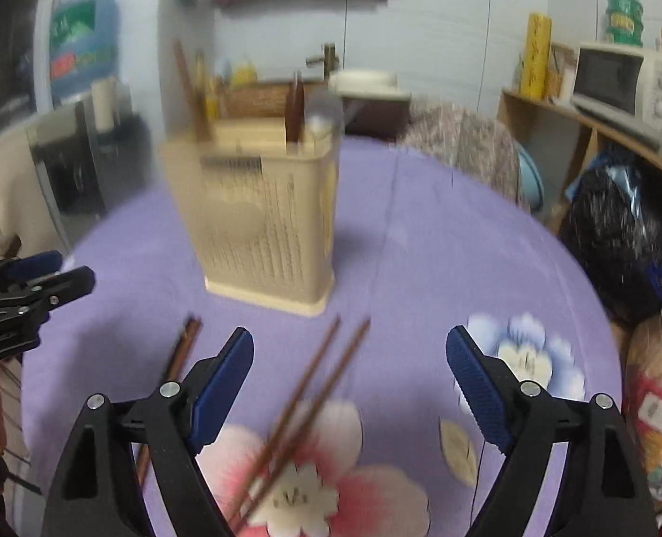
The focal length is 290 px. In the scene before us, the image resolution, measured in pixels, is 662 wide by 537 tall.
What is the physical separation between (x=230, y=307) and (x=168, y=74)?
0.991 meters

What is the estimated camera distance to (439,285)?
0.293m

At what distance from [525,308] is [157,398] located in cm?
32.3

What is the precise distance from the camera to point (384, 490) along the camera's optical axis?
0.148 metres

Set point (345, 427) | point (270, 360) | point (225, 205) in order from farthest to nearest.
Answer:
point (270, 360), point (225, 205), point (345, 427)

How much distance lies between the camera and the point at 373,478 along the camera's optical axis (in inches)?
6.12

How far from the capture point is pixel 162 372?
0.211 m

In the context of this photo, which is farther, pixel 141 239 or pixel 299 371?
pixel 141 239

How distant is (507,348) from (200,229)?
0.299m

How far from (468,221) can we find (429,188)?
0.349 ft

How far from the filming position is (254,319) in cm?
26.3

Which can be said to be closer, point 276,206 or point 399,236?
point 276,206

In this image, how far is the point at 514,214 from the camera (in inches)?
15.96

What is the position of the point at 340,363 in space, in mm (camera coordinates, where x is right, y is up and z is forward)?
(7, -78, 228)

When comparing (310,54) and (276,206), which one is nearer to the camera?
(276,206)

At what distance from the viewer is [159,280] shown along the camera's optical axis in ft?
0.974

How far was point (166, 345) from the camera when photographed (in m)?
0.234

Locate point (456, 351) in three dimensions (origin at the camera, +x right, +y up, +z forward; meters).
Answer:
(0.044, -0.030, 0.094)

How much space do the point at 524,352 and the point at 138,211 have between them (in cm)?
58.6

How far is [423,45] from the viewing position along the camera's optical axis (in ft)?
2.848

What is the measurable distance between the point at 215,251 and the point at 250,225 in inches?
2.37

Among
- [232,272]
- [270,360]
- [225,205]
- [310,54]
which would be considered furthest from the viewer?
[310,54]

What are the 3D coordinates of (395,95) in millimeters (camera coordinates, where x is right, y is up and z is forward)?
(162, 446, 636)
